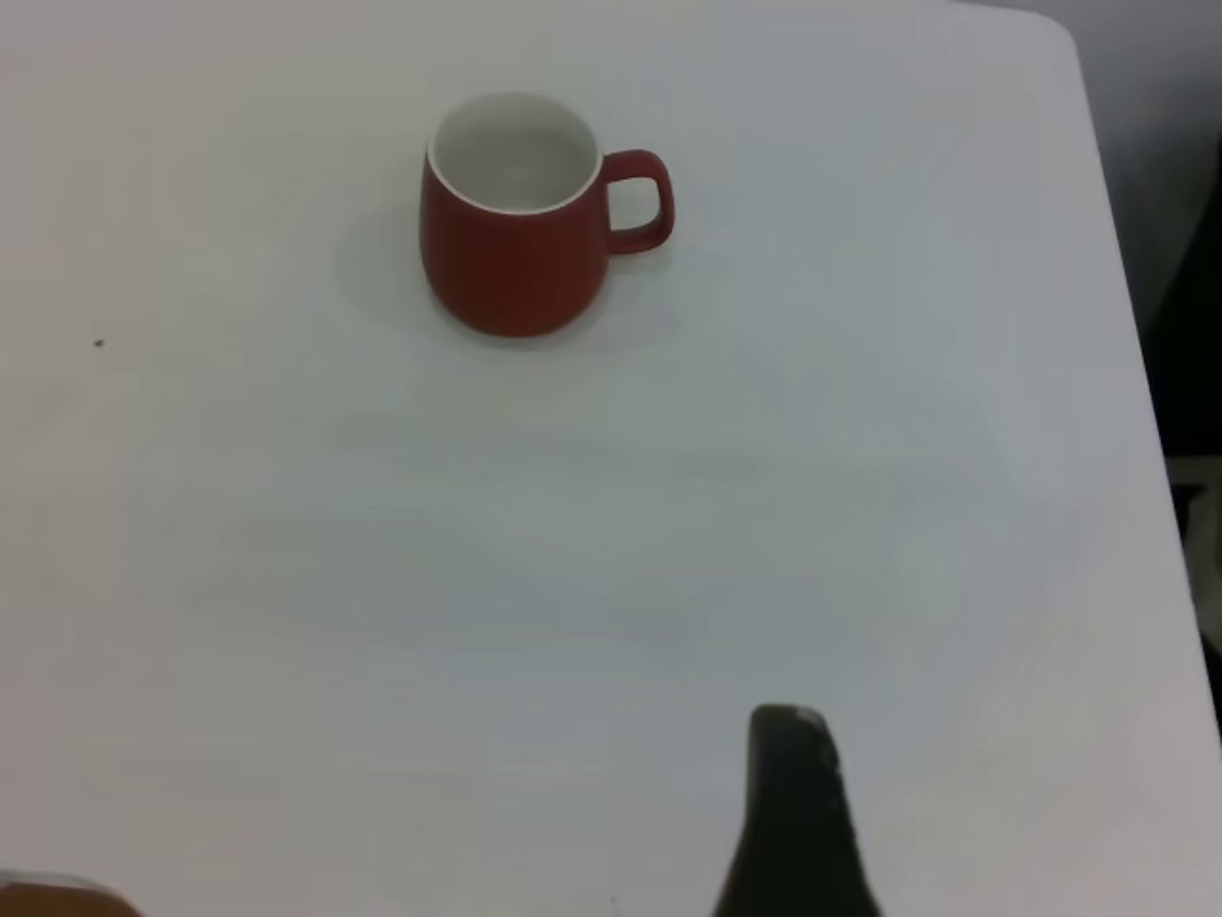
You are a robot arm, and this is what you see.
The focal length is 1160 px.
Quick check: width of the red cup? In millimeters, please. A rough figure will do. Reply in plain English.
129 millimetres
